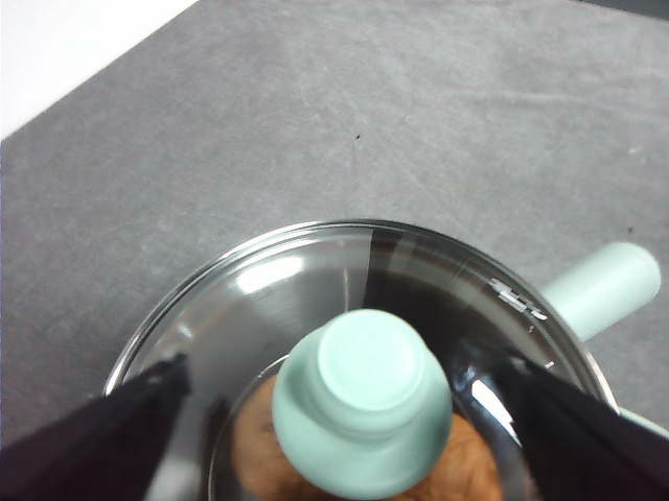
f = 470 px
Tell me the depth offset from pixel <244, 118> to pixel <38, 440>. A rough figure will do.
Approximately -15 in
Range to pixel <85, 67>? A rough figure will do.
Approximately 19 in
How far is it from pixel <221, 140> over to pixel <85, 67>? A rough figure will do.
Approximately 7 in
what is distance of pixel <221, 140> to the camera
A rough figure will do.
Approximately 17 in
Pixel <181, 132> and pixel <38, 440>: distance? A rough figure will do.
Approximately 16 in
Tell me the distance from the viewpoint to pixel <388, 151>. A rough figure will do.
Approximately 17 in
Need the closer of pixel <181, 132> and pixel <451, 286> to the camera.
Pixel <451, 286>
